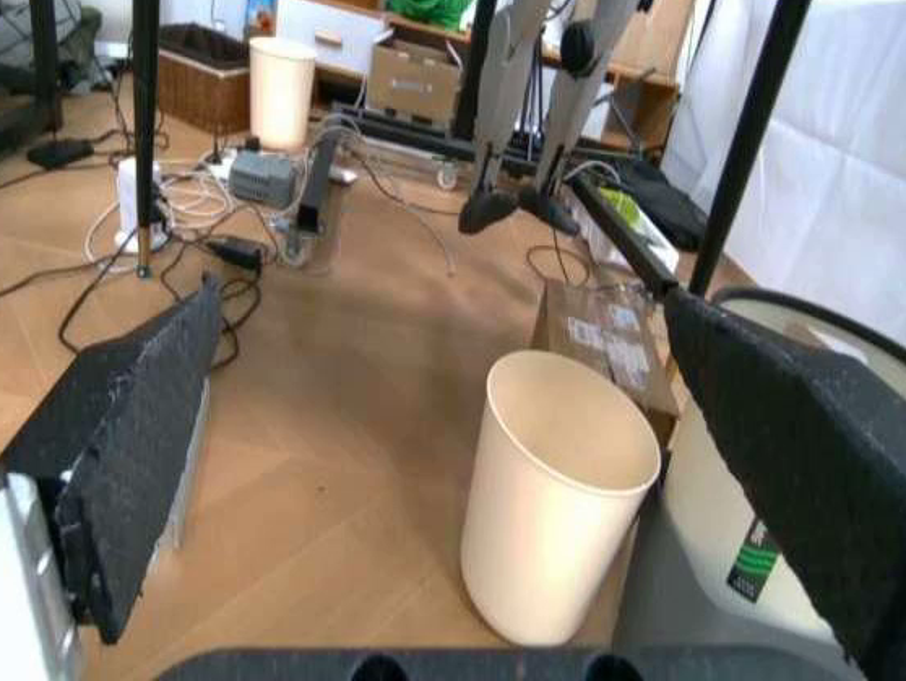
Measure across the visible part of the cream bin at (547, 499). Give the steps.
Physical size ≈ 20.4 cm
Endpoints: (470, 487), (635, 514)
Apparent size = √((635 − 470)² + (514 − 487)²) = 167 px
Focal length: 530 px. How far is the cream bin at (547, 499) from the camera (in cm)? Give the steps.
Distance = focal length × physical size / apparent size = 530 × 20.4 / 167 = 64.7 cm
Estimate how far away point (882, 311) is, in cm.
135.8
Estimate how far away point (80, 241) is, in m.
1.257
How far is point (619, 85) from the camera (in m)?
2.404
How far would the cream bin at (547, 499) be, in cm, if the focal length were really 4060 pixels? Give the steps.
Distance = focal length × physical size / apparent size = 4060 × 20.4 / 167 = 496.0 cm
